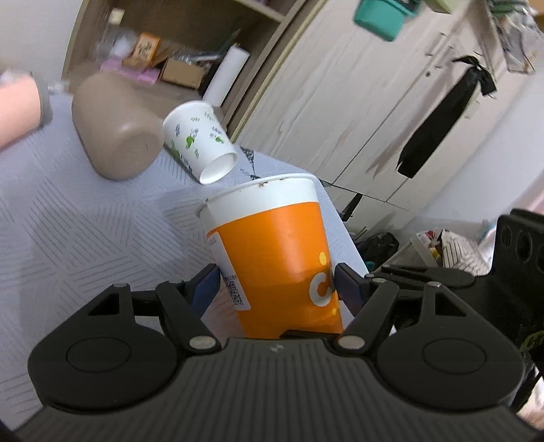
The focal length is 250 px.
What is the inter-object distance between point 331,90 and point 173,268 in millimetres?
585

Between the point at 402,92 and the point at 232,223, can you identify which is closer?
the point at 232,223

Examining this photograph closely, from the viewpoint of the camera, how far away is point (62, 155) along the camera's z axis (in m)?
0.18

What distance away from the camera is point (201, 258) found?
21.0cm

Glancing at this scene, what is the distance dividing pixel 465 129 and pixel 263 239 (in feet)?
3.91

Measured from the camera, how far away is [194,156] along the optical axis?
0.820ft

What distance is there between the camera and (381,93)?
63.0 centimetres

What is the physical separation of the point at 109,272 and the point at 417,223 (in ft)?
4.73

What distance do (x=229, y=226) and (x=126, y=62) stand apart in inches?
27.38

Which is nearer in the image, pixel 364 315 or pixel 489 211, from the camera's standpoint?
pixel 364 315

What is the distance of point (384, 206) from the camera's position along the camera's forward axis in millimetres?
1106

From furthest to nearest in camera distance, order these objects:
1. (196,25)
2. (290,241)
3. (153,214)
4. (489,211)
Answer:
(489,211) → (196,25) → (153,214) → (290,241)

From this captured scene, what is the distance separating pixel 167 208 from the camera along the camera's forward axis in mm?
226

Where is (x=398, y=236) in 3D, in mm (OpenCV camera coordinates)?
(721, 143, 1354)

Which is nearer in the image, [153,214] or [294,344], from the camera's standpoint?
[294,344]

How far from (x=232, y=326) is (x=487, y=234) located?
109.9 cm

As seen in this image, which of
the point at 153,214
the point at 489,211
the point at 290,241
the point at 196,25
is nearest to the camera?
the point at 290,241

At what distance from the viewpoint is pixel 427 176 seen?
1041mm

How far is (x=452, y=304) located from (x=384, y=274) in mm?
119

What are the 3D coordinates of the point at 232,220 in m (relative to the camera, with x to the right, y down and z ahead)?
(-0.022, 0.004, 0.131)

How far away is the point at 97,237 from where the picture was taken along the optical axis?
0.16 meters

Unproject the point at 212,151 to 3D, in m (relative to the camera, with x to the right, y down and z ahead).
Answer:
(-0.064, -0.061, 0.248)

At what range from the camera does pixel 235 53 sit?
56.9 cm
